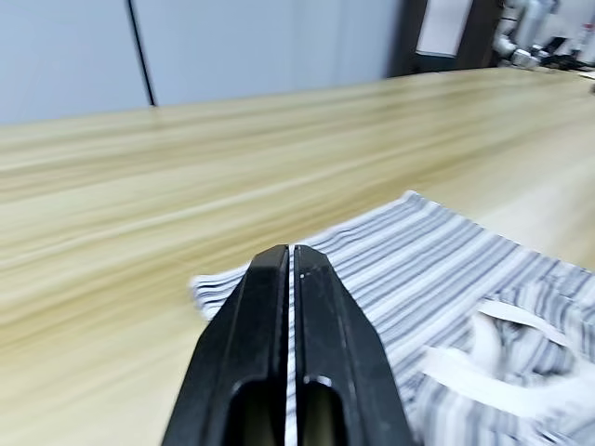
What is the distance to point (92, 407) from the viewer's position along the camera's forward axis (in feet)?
0.572

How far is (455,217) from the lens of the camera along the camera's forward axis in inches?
13.58

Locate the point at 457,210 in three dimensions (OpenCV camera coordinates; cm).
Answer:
(20.2, -3.6, 36.0)

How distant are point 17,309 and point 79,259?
63 mm

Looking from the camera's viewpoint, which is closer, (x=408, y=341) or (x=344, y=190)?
(x=408, y=341)

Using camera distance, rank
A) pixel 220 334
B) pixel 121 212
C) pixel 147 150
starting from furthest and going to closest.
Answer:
pixel 147 150
pixel 121 212
pixel 220 334

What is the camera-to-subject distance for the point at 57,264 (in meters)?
0.269

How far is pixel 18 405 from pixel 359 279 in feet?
0.848

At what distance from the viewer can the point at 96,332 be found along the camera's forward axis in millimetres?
216

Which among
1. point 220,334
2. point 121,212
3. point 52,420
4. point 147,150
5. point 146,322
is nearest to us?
point 220,334

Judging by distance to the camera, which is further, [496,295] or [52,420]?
[496,295]

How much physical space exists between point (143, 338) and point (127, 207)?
0.203 m

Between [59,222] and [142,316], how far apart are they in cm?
19.4

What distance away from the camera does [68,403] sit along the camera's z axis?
0.575 ft

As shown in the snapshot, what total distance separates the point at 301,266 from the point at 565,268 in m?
0.328

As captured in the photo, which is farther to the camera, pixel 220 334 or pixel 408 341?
pixel 408 341

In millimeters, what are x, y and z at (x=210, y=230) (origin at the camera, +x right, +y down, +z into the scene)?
(-100, -9, 317)

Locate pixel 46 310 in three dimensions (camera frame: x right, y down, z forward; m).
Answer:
(-0.206, 0.059, 0.228)

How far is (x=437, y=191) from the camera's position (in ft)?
1.308

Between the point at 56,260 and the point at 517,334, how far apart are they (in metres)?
0.408

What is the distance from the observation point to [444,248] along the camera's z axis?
0.298 meters

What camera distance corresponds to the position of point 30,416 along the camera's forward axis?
0.167 metres

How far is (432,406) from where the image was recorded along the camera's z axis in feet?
0.580
